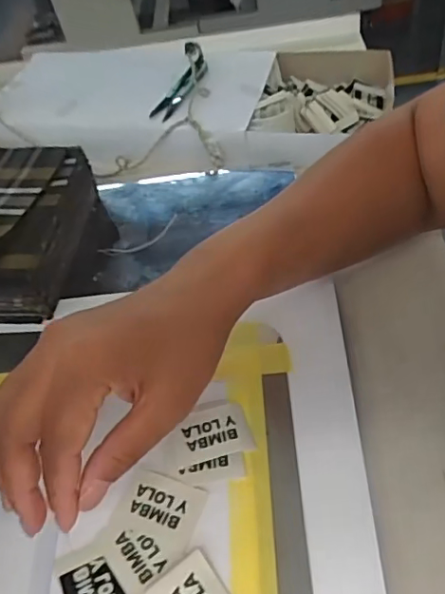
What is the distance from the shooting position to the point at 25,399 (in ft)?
0.799

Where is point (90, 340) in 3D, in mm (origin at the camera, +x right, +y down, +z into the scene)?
(-57, 20, 235)

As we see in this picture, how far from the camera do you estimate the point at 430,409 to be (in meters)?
0.335

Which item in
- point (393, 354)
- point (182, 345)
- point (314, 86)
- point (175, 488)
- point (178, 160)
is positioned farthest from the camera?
point (314, 86)

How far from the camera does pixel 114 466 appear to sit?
0.250m

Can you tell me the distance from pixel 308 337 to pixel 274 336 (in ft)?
0.083

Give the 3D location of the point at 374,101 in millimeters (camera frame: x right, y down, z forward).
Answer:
(161, -204, 566)

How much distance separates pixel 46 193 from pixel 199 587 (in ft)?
1.031

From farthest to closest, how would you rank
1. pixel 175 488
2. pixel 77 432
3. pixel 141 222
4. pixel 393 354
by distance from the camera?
pixel 141 222
pixel 393 354
pixel 175 488
pixel 77 432

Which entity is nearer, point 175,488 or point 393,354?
point 175,488

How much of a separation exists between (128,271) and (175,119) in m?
0.180

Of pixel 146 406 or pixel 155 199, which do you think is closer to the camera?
pixel 146 406

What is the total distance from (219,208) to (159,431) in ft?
0.868

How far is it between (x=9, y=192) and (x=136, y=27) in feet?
8.002

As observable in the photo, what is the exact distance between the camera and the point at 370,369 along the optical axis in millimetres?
361

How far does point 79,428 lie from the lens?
236 mm

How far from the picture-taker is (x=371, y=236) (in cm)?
37.3

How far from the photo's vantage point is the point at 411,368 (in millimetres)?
356

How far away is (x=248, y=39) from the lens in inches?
26.83

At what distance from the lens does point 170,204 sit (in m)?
0.490

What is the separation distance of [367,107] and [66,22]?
2.314 m

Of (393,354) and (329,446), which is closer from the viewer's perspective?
(329,446)

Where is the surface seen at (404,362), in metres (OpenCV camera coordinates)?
(0.128, 0.046, 0.359)
